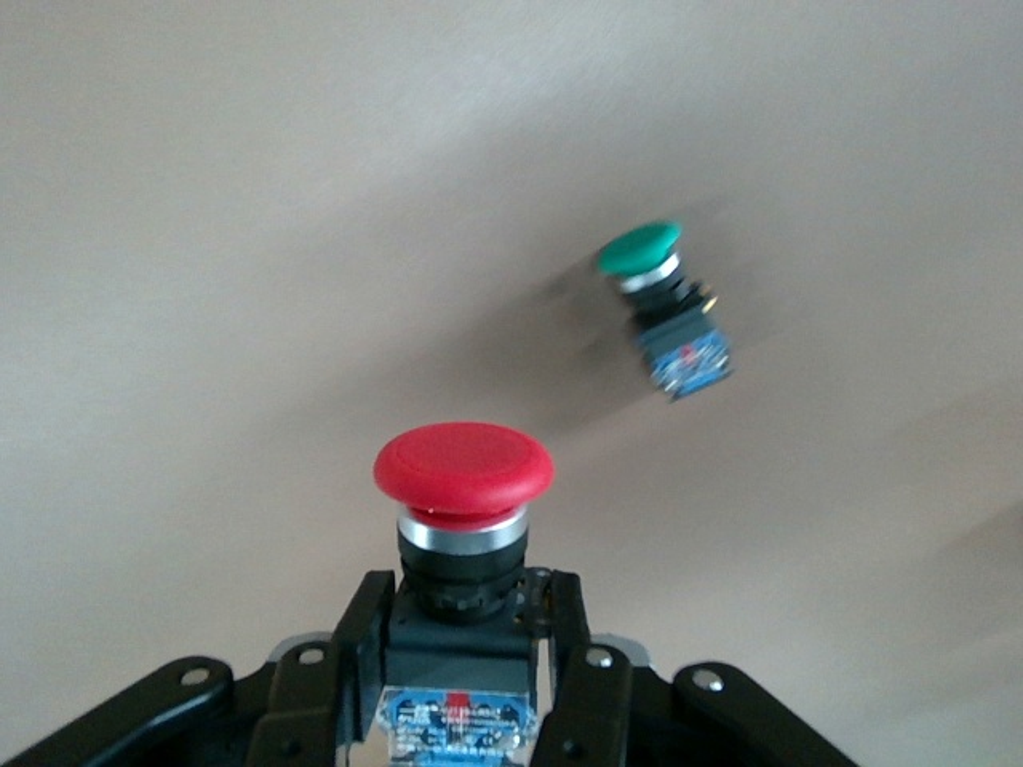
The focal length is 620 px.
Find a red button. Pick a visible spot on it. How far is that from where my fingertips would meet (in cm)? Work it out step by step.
Where the fingertips would meet: at (474, 611), depth ≈ 16.4 cm
Red button: at (464, 475), depth ≈ 13.2 cm
Forward = object depth − fingertip depth = 13.2 − 16.4 = -3.2 cm
Right of the fingertips ≈ 0.0 cm
Down from the fingertips ≈ -4.1 cm
Total distance = √(forward² + right² + down²) = √((-3.2)² + 0.0² + (-4.1)²) = 5.2 cm
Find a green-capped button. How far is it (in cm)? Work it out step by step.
Pixel: (636, 251)
Edges: (601, 271), (681, 231)
Apparent size = √((681 − 601)² + (271 − 231)²) = 89 px
Physical size ≈ 3.9 cm
Distance = focal length × physical size ÷ apparent size = 620 × 3.9 ÷ 89 = 27.2 cm
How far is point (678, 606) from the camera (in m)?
0.38
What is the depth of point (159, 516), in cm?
36.9
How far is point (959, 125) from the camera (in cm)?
27.5
